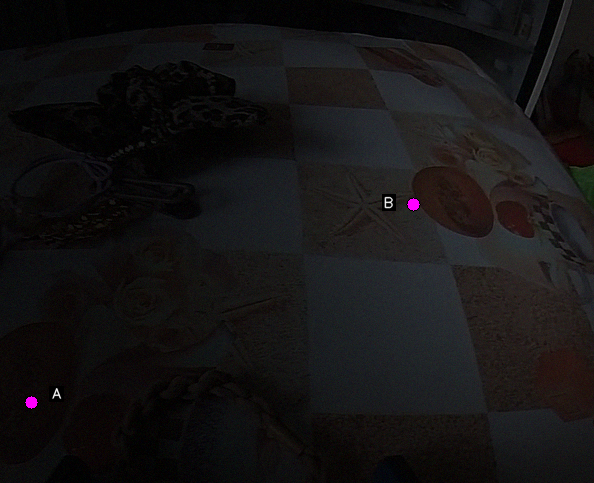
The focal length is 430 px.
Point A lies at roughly 4.4 in from the camera.
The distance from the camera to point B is 7.9 in.
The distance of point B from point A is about 7.0 in.
